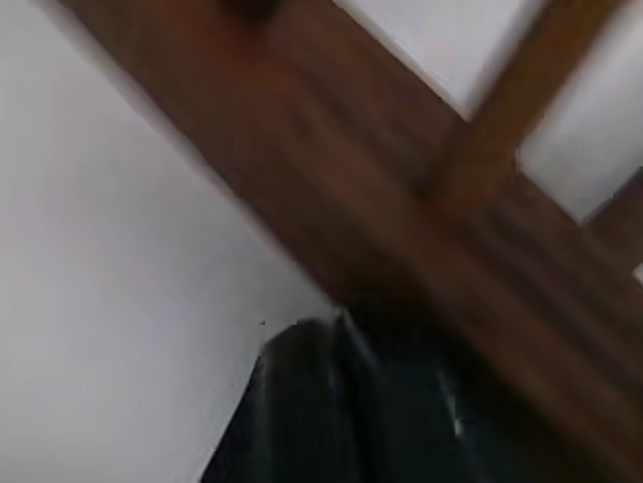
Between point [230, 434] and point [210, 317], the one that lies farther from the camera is point [210, 317].
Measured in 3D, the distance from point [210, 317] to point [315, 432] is 48 mm.
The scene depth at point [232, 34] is 105 mm.
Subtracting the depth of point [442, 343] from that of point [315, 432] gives -26 mm.
